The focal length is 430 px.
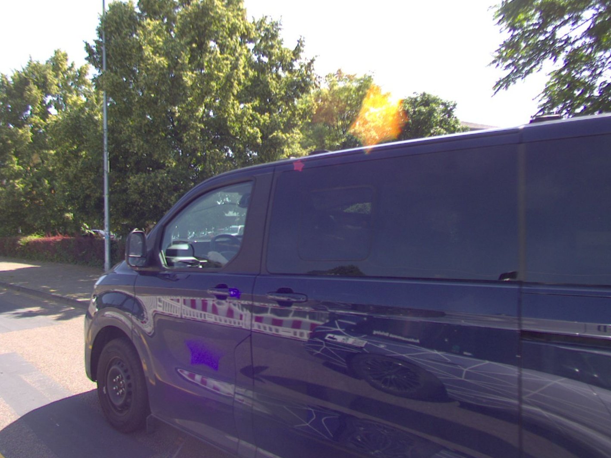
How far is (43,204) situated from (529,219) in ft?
76.6

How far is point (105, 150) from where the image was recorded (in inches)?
524

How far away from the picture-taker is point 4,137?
2032 cm

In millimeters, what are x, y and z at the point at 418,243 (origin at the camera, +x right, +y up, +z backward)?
(463, -56, -1844)

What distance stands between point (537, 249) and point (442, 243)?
0.40 meters

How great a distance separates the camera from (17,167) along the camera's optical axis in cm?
2019

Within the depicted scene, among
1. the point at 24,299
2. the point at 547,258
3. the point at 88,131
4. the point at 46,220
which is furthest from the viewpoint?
the point at 46,220

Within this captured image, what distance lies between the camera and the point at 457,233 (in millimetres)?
1822

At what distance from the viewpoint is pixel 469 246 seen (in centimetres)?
178

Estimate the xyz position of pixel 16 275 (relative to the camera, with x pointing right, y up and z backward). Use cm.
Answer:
(-951, -149, -1331)

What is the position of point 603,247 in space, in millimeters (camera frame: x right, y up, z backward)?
(1020, -61, -1594)

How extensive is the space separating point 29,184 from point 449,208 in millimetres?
23158

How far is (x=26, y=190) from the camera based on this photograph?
1944 centimetres

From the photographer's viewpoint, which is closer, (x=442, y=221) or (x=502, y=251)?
(x=502, y=251)

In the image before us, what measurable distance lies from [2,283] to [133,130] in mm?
5609

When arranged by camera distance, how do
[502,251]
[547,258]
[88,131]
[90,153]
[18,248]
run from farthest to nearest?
[18,248] → [88,131] → [90,153] → [547,258] → [502,251]

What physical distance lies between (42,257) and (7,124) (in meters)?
9.09

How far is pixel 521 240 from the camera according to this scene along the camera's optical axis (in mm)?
1682

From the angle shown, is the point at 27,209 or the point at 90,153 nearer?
the point at 90,153

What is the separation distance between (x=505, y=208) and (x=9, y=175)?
23.6 metres

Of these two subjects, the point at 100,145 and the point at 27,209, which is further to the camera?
the point at 27,209

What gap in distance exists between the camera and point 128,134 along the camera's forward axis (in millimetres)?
13173

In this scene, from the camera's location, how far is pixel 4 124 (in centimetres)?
2124
